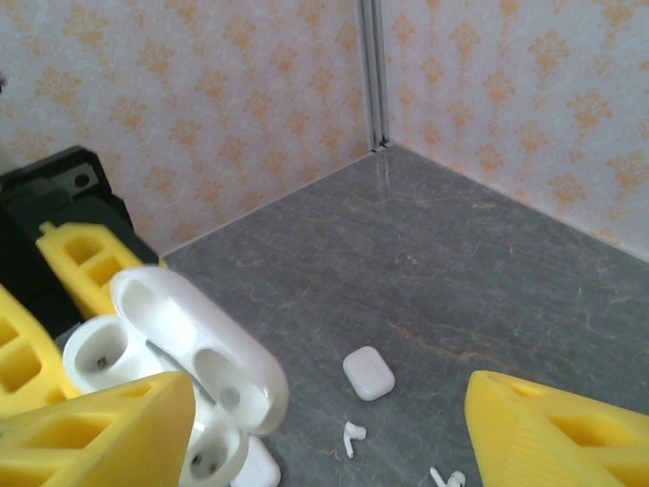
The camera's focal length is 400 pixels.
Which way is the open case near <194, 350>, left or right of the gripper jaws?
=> Left.
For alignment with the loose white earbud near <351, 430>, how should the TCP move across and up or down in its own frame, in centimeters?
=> 2.2 cm to the right; 27.3 cm down.
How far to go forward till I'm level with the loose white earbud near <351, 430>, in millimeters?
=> 204 mm.
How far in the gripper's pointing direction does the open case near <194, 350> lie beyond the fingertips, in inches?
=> 0.5 in.
